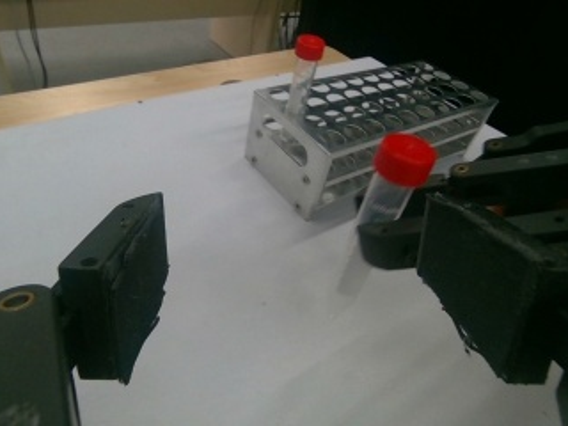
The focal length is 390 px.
Query: Tell me which of pixel (261, 391) and pixel (48, 160) sits nearer to the lens.
Result: pixel (261, 391)
Query: Find the distance between pixel (77, 151) and pixel (261, 391). (in inches) A rough figure will do. Just the number.
Result: 11
Query: Pixel (220, 71) or pixel (116, 100), which one's closer?
Result: pixel (116, 100)
Query: Report the depth value at pixel (77, 151). (in inches) A rough figure will do. Just the number.
Result: 14
Query: Can you measure pixel (116, 100) to pixel (203, 23) (inches)? A rough figure will do. Just the number.
Result: 89
Query: What's the camera depth reading for pixel (554, 149) (inches)? A rough figure will do. Just the number.
Result: 7
Query: Give me the depth of pixel (203, 23). (in inches) A rough figure will do. Just the number.
Result: 95
Query: Calculate the distance from pixel (554, 149) to pixel (48, 160). (in inches) A rough figure will do. Just the number.
Result: 14
